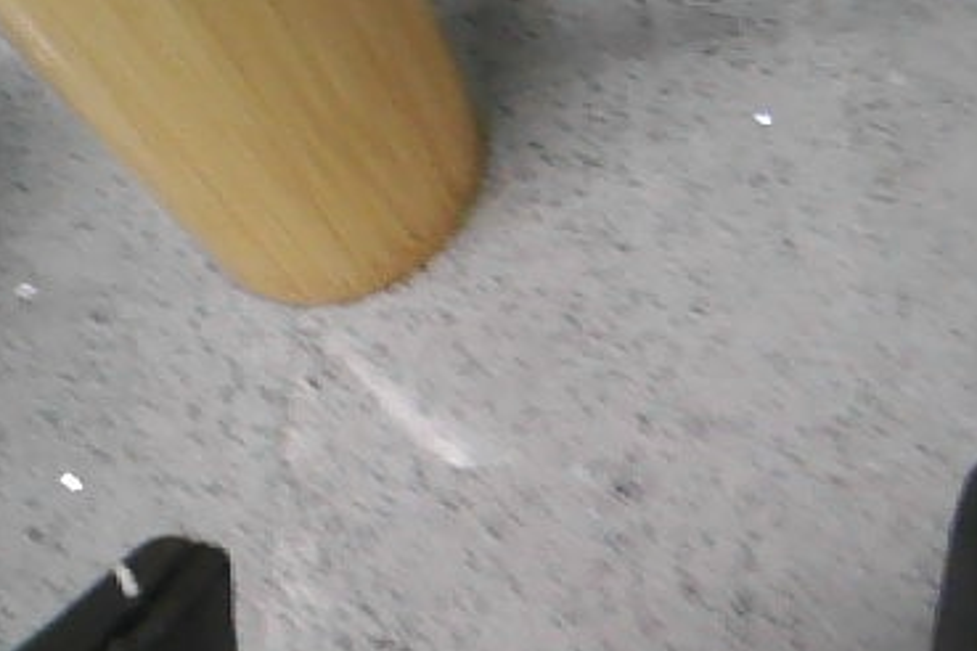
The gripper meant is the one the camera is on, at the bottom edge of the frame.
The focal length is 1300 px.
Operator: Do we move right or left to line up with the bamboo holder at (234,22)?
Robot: left
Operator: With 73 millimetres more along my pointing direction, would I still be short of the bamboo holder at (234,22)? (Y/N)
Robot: Y
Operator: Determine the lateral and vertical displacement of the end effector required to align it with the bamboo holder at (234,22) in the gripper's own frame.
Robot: 62 millimetres left, then 28 millimetres up
